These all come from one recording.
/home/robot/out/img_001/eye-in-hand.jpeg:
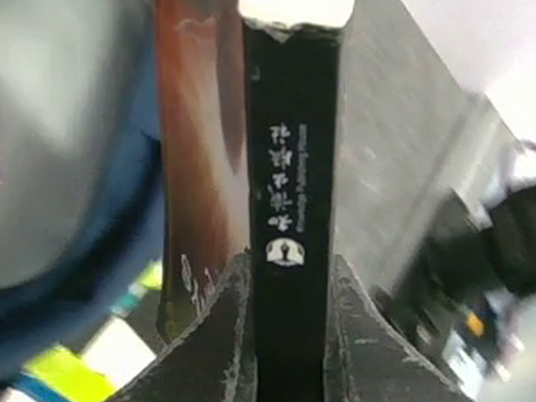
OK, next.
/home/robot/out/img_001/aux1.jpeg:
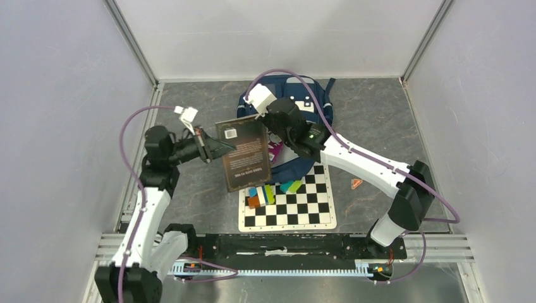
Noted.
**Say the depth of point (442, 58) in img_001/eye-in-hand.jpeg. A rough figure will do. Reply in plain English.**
Point (442, 58) in img_001/eye-in-hand.jpeg has a depth from the camera of 888 mm.

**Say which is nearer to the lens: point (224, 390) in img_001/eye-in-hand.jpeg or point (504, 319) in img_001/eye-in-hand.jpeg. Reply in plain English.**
Point (224, 390) in img_001/eye-in-hand.jpeg and point (504, 319) in img_001/eye-in-hand.jpeg differ in depth, and the closer of them is point (224, 390) in img_001/eye-in-hand.jpeg.

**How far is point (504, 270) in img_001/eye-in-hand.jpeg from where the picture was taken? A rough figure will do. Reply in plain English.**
Relative to the camera, point (504, 270) in img_001/eye-in-hand.jpeg sits at a depth of 616 mm.

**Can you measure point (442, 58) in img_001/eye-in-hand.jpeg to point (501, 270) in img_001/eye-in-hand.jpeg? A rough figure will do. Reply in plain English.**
The vector from point (442, 58) in img_001/eye-in-hand.jpeg to point (501, 270) in img_001/eye-in-hand.jpeg has a length of 350 mm.

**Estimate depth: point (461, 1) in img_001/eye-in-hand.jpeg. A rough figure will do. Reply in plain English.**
The scene depth at point (461, 1) in img_001/eye-in-hand.jpeg is 839 mm.

